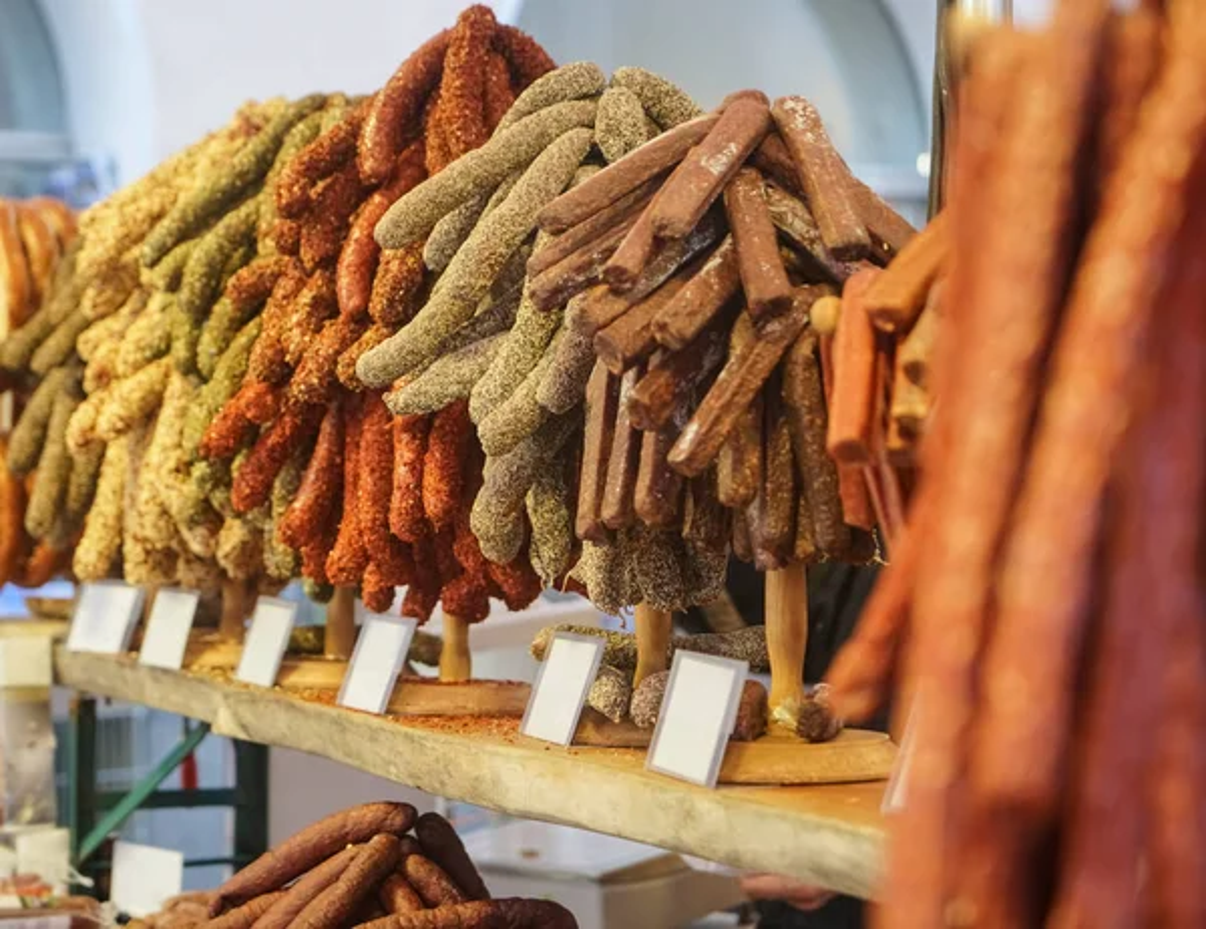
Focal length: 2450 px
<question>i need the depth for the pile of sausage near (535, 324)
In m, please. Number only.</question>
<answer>2.18</answer>
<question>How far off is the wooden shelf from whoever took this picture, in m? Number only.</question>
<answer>2.15</answer>
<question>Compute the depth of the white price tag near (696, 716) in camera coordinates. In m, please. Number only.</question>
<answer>2.03</answer>
